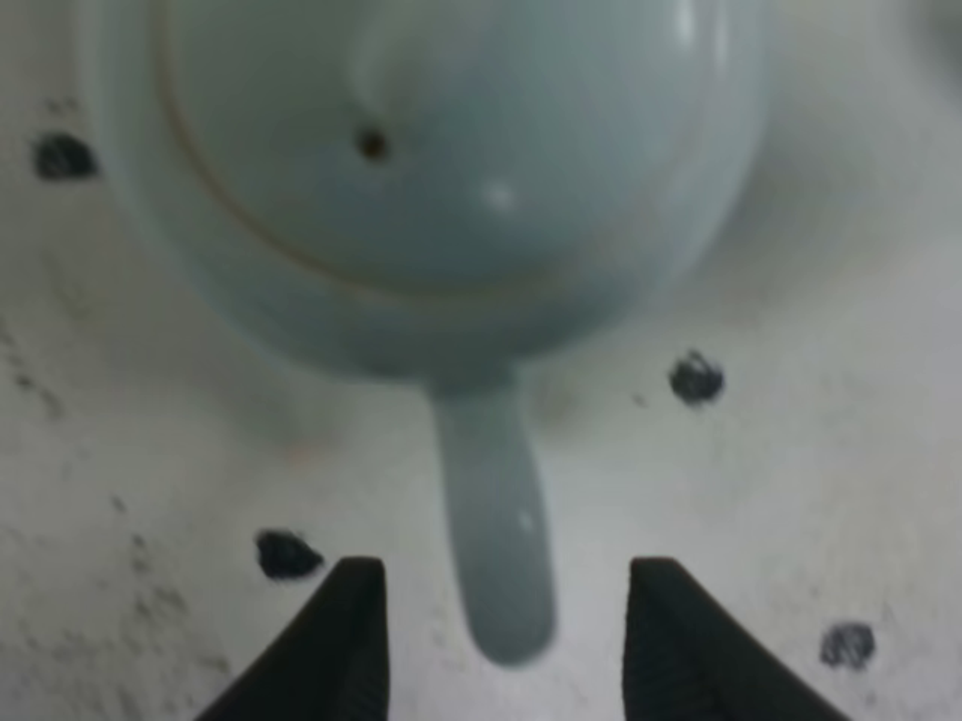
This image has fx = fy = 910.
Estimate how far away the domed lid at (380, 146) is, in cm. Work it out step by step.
Physical span ≈ 8.3 cm
Edges: (184, 146), (684, 146)
Span in pixels = 684 - 184 = 500 px
Distance from the camera = focal length * physical span / span in pixels = 910 * 8.3 / 500 = 15.1 cm
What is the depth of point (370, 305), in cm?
15.6
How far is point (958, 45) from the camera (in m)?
0.157
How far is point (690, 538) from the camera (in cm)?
16.8
